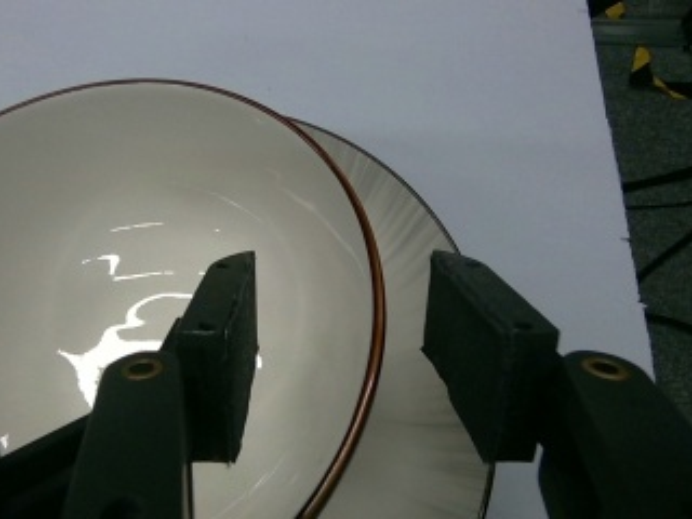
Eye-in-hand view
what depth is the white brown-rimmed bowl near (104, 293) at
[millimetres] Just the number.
148
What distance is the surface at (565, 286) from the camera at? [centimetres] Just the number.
16.3
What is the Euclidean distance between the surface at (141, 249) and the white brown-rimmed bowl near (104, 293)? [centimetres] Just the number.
1.9
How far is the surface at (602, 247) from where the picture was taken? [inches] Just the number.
6.7
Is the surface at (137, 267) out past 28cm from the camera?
no
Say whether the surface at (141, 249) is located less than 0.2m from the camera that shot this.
yes
